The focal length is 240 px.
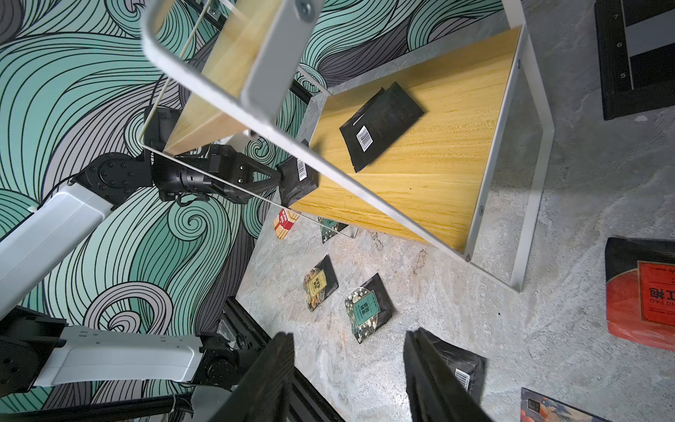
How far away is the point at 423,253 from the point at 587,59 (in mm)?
313

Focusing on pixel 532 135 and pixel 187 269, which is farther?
pixel 187 269

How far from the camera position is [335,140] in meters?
0.337

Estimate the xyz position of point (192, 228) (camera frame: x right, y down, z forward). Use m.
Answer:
(-0.421, 0.046, 0.704)

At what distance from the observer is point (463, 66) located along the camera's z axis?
22.7 cm

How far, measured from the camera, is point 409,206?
0.216 metres

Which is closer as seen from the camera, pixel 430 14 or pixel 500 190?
pixel 500 190

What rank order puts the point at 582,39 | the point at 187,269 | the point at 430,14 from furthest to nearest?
the point at 187,269, the point at 430,14, the point at 582,39

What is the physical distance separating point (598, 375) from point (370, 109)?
0.335 metres

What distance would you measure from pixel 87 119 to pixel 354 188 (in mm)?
775

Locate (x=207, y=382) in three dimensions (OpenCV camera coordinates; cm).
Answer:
(-24.1, 29.5, 44.9)

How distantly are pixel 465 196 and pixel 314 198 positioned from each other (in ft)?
0.651

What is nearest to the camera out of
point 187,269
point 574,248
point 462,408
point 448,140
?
point 462,408

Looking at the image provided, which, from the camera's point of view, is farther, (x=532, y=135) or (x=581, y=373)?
(x=532, y=135)

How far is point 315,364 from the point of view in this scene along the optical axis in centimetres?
44.2

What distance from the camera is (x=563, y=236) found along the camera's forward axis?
25.6cm

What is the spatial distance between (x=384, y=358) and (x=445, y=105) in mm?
326

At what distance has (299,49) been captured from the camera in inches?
3.06

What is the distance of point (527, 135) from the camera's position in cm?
31.3

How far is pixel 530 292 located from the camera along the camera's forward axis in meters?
0.261

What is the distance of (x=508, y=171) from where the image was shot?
0.316 meters

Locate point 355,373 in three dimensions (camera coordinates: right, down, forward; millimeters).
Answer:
(30, 240, 378)

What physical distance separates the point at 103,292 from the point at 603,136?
97.1 centimetres
